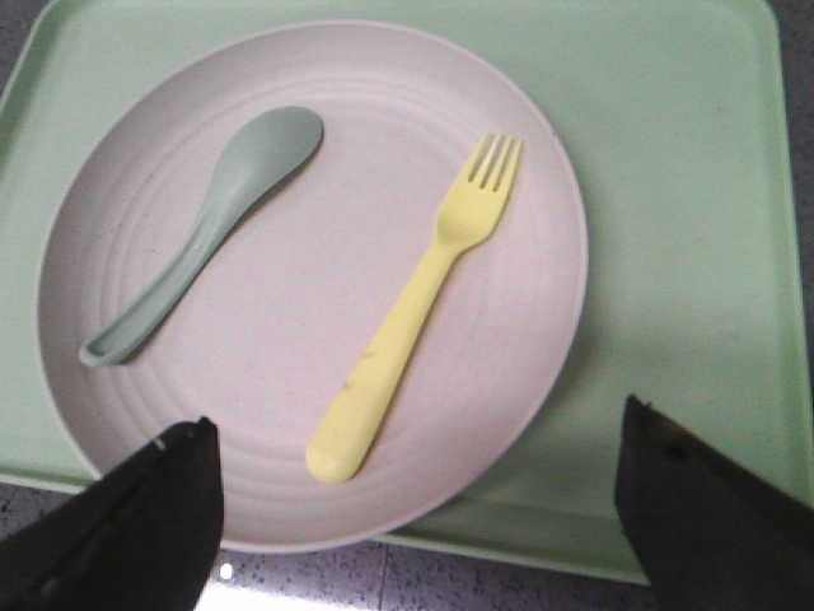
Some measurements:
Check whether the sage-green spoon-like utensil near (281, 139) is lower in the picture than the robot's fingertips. No.
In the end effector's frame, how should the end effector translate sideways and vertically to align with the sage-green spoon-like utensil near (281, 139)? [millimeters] Left by 60 millimeters and up by 35 millimeters.
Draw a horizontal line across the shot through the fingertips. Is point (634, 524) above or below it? Below.
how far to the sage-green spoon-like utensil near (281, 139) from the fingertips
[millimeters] 208 millimeters.
